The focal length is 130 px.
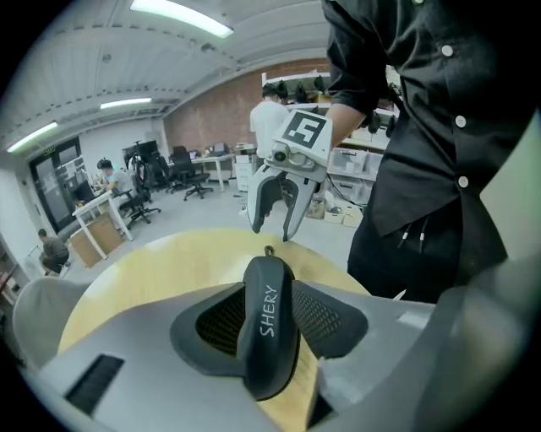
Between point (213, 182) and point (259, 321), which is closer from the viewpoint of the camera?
point (259, 321)

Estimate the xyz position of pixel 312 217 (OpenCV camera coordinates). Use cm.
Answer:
(58.1, -0.8, 166.4)

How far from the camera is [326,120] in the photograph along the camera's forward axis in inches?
5.69

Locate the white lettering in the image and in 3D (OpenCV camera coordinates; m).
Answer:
[268, 310], at (-0.001, 0.082, 0.098)

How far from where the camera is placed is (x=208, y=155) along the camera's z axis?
277.8 centimetres

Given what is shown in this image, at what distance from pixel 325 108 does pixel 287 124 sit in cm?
178.0

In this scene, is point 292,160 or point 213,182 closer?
point 292,160

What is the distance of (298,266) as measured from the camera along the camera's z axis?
0.210 metres

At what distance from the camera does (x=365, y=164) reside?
125.1 cm

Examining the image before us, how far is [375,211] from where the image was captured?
8.21 inches

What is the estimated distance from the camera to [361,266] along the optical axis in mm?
244

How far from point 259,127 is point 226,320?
1.594 meters

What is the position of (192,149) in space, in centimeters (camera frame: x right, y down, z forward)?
(-230.4, -205.7, 324.2)

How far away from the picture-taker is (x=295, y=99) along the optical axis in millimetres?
1395

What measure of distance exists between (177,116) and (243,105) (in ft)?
8.526

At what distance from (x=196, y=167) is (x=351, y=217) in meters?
3.631

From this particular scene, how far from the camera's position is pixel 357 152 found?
3.986ft

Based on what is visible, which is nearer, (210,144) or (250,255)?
(250,255)
